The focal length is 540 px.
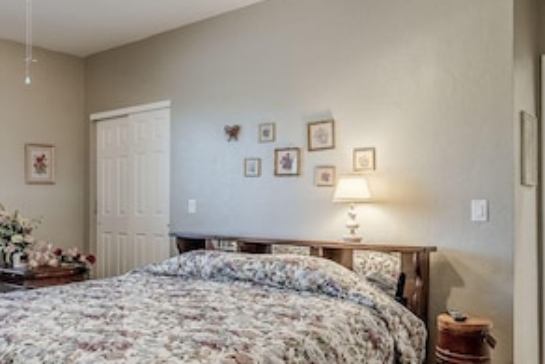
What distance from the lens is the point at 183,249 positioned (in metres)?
4.49

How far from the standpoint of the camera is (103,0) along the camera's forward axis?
13.4ft

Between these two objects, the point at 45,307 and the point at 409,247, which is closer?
the point at 45,307

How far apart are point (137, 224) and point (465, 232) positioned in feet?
9.88

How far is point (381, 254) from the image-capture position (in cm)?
360

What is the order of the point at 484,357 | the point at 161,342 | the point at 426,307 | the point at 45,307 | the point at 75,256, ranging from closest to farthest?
the point at 161,342 → the point at 45,307 → the point at 484,357 → the point at 426,307 → the point at 75,256

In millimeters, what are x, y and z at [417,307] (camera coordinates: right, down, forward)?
(836, 756, 3423)

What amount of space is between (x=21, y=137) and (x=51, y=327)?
3411 millimetres

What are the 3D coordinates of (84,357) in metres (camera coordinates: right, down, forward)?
(-0.67, 0.62, 1.81)

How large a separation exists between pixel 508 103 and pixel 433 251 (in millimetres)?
954

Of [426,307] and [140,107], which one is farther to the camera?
[140,107]

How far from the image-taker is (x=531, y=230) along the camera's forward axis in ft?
12.4

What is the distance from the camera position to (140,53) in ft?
16.9

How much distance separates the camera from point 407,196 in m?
3.70

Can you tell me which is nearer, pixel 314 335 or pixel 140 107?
pixel 314 335

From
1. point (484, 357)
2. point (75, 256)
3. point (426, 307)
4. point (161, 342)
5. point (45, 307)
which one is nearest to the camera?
point (161, 342)

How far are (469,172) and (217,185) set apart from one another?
199 cm

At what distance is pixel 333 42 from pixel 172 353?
9.17ft

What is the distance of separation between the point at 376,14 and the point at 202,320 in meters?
2.49

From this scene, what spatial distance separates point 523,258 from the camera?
11.7 ft

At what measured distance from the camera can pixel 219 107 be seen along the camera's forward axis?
4613 millimetres

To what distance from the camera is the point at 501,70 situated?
3413 millimetres

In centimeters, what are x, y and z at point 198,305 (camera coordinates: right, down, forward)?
(-39, 63, 272)
